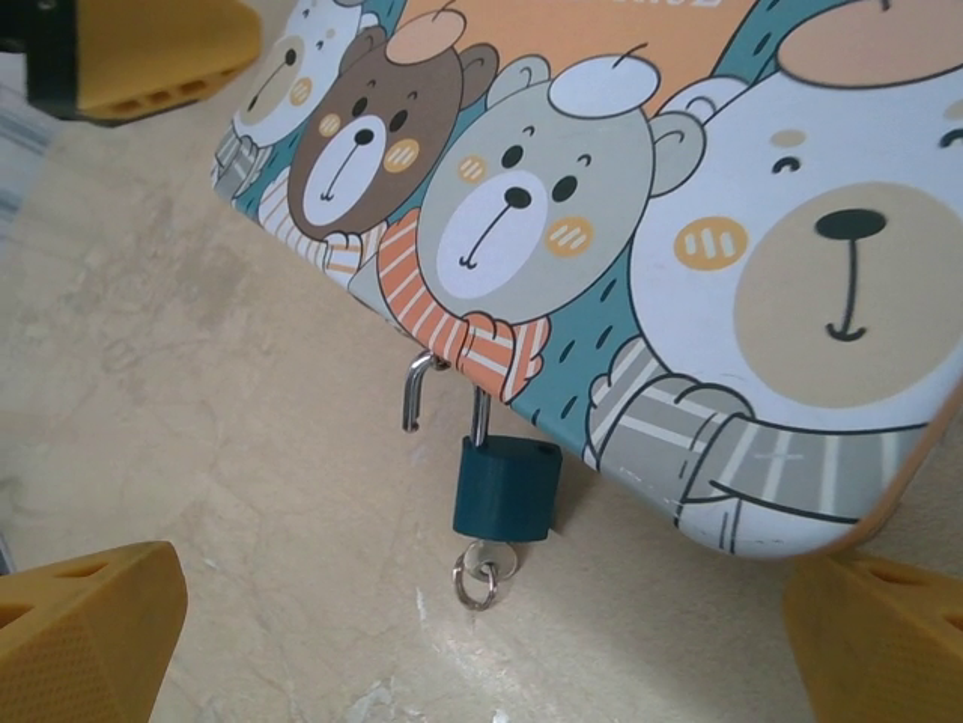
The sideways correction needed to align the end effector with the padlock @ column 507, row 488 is 5mm right.
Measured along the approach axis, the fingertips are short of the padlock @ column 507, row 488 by 44mm.
